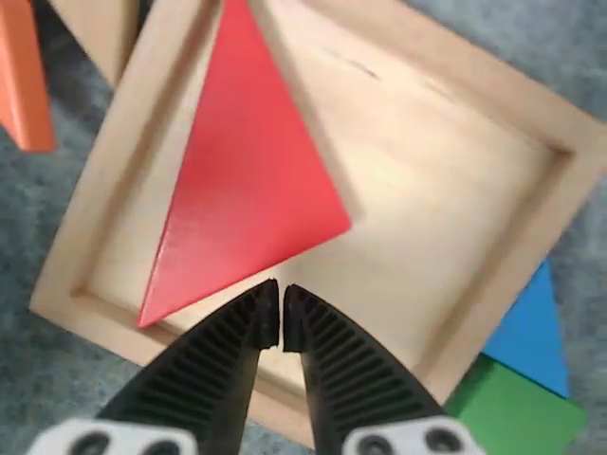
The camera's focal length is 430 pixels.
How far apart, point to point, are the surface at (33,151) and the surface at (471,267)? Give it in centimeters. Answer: ~13 cm
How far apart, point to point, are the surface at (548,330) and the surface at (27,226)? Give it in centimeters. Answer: ~16 cm
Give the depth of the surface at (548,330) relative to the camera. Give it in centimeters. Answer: ~13 cm
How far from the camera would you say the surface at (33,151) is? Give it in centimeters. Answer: ~12 cm
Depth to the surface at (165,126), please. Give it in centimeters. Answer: ~12 cm
